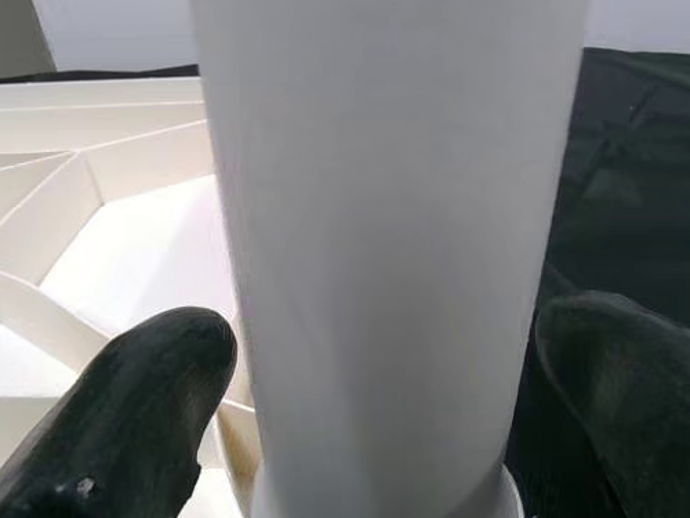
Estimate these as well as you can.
the surface at column 181, row 435 distance from viewpoint:
6.9 cm
dist the surface at column 370, row 427 to the surface at column 301, row 496:
1.8 cm
estimated depth of the surface at column 301, row 496:
7.3 cm
the surface at column 370, row 427 camera depth:
6.3 cm
estimated depth of the surface at column 156, row 426:
6.8 cm
range to the surface at column 663, row 491:
6.5 cm
